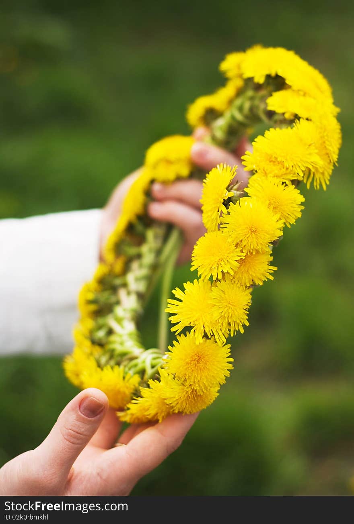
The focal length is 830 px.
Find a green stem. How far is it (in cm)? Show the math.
Position in the image: (167, 284)
Endpoints: (161, 352), (175, 227)
Apparent size = sqrt((175 - 161)^2 + (352 - 227)^2) = 126 px
True size ≈ 9.0 cm
Distance from the camera = focal length * true size / apparent size = 830 * 9.0 / 126 = 59.3 cm
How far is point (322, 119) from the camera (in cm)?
50.7
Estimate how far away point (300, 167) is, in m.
0.478
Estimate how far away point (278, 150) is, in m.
0.480
